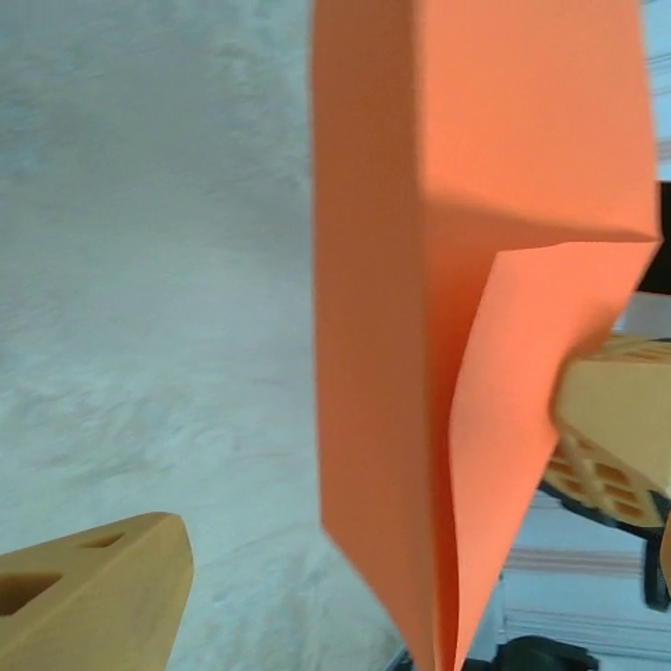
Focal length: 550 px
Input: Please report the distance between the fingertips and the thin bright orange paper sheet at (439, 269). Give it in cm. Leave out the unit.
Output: 4.6
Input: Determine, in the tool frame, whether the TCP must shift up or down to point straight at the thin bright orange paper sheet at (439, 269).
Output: up
